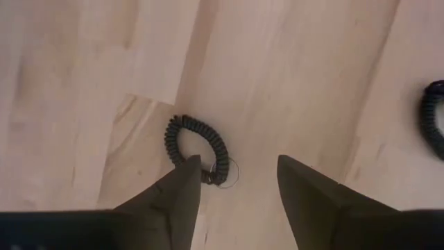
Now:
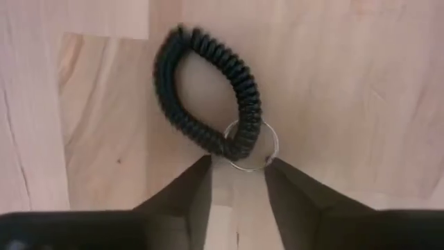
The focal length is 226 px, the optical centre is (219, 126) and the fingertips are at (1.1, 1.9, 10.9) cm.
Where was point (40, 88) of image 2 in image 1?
[102, 121]
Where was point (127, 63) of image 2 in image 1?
[158, 116]
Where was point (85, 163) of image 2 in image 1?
[117, 170]
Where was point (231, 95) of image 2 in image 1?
[210, 150]
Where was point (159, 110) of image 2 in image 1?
[166, 153]
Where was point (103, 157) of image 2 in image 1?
[129, 169]
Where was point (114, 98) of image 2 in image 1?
[145, 135]
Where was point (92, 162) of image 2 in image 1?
[122, 171]
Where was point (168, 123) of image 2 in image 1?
[171, 161]
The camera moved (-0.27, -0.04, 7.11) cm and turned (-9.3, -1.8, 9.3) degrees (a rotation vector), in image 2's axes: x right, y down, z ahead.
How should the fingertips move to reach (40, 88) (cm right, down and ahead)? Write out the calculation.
Match in image 1: (102, 121)
Lens distortion: small
With the camera's turn undone = (102, 121) rotated by (9.3, 1.8, -9.3) degrees = (107, 103)
Disparity in x = 107 - 40 = 67 px
Pixels from centre = 107 - 219 = -112 px
Depth = (focal length * move right - pixels from centre * move ahead) / disparity = (226 * (-0.27) - (-112) * 7.11) / 67 = (-61.02 - (-796.32)) / 67 = 735.3 / 67 = 11.0 cm
Right of the camera ~ -8.9 cm
Down from the camera ~ -1.9 cm
From the fingertips = (right, down, depth) - fingertips = (-8.9, -1.9, 11.0) - (1.1, 1.9, 10.9) = (-10.0, -3.8, 0.1) cm
Is that point where the fingertips would close? no
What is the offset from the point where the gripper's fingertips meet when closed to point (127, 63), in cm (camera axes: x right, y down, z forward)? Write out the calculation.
Match in image 1: (158, 116)
Lens distortion: small
With the camera's turn undone = (158, 116) rotated by (9.3, 1.8, -9.3) degrees = (161, 89)
Disparity in x = 161 - 127 = 34 px
Pixels from centre = 161 - 219 = -58 px
Depth = (focal length * move right - pixels from centre * move ahead) / disparity = (226 * (-0.27) - (-58) * 7.11) / 34 = (-61.02 - (-412.38)) / 34 = 351.36 / 34 = 10.3 cm
Right of the camera = (x - centre x) * depth / focal length = (127 - 219) * 10.3 / 226 = -4.2 cm
Down from the camera = (y - centre y) * depth / focal length = (63 - 126) * 10.3 / 226 = -2.9 cm
From the fingertips = (right, down, depth) - fingertips = (-4.2, -2.9, 10.3) - (1.1, 1.9, 10.9) = (-5.3, -4.8, -0.6) cm
Is that point where the fingertips would close? no
